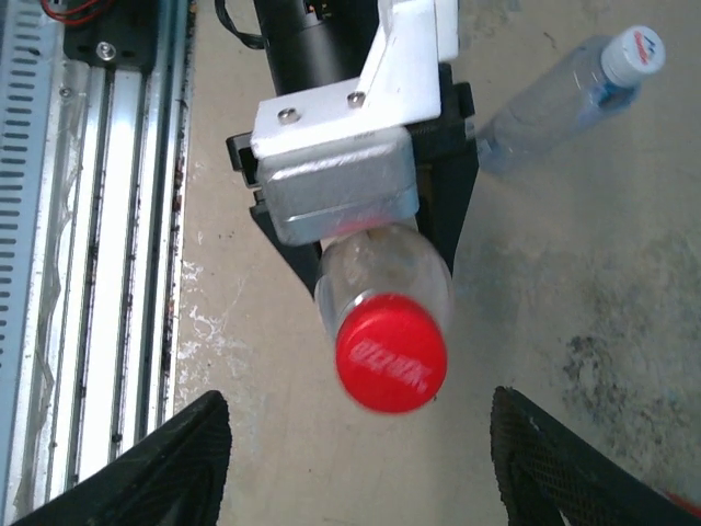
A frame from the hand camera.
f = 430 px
After an up-down flip of the picture, where would the red cap at (390, 345) sit relative to the bottle at (595, 82): left or right? Left.
If the two objects switched spots, which would shift right in the camera's view, the red cap at (390, 345) or the bottle at (595, 82)? The red cap.
